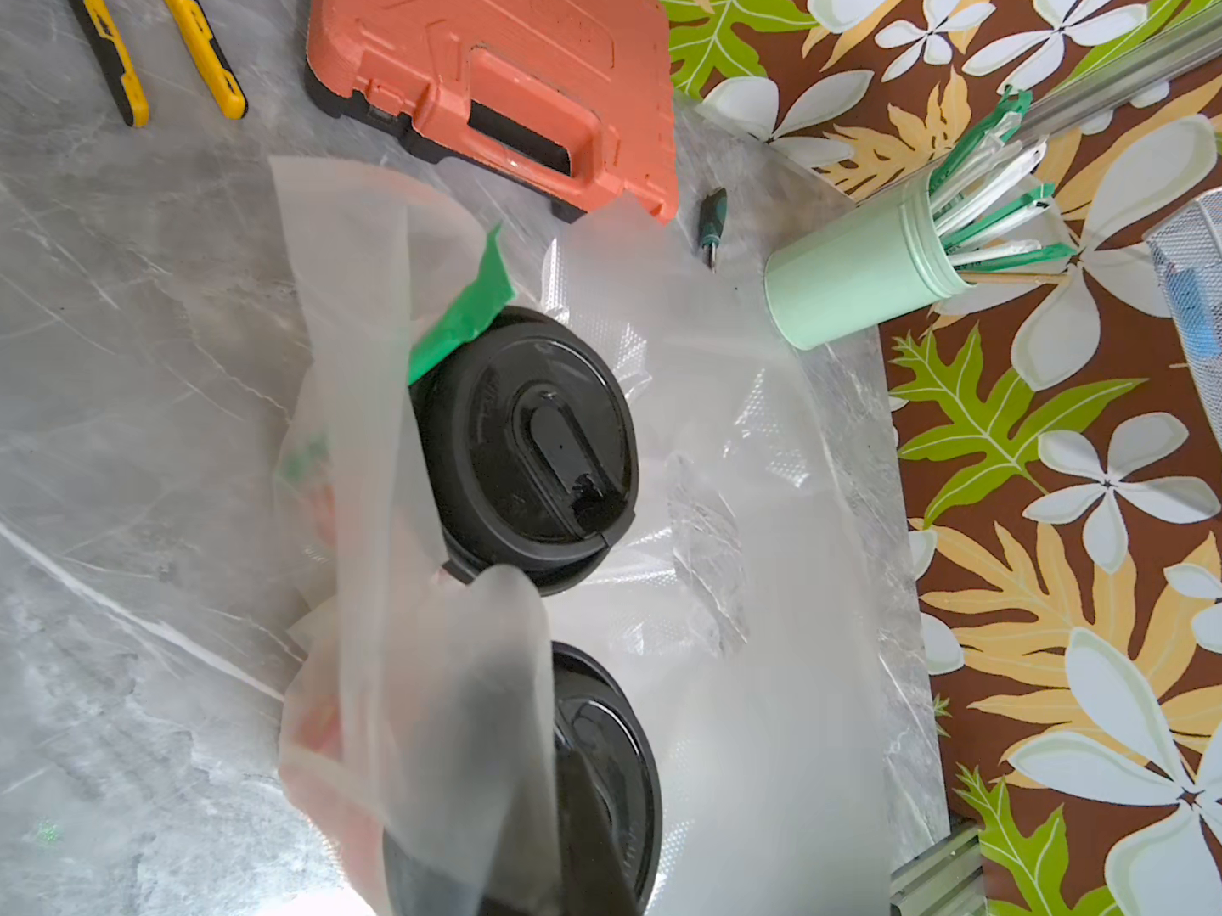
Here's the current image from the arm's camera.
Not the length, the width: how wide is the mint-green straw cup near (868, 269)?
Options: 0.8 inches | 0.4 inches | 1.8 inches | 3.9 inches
3.9 inches
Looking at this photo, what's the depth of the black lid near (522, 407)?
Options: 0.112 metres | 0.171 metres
0.171 metres
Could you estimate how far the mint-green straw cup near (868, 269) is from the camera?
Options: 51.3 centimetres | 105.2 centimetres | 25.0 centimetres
51.3 centimetres
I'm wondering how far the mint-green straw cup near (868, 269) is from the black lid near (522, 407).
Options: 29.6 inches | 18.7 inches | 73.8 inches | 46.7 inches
18.7 inches
